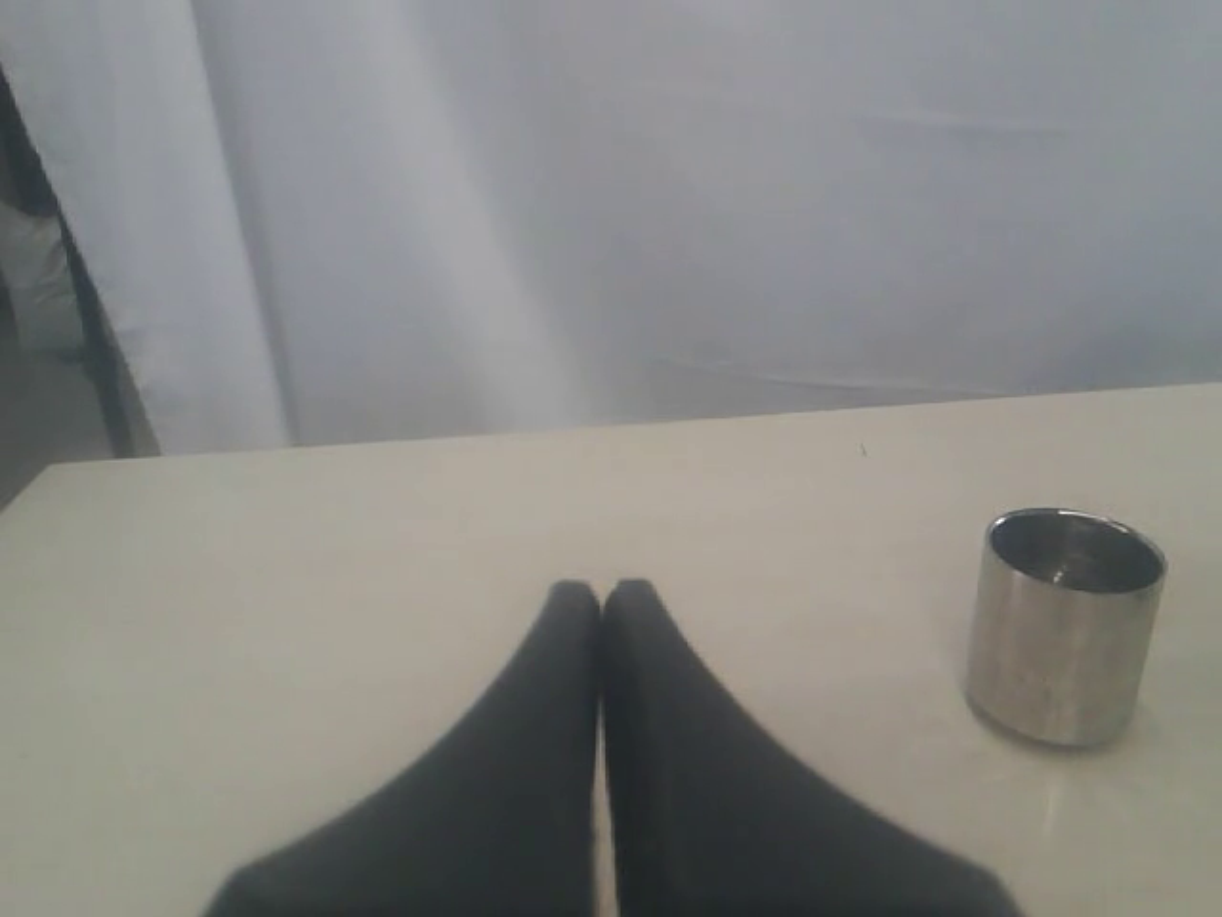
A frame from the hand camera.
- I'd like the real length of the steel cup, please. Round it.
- 11 cm
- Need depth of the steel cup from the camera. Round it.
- 40 cm
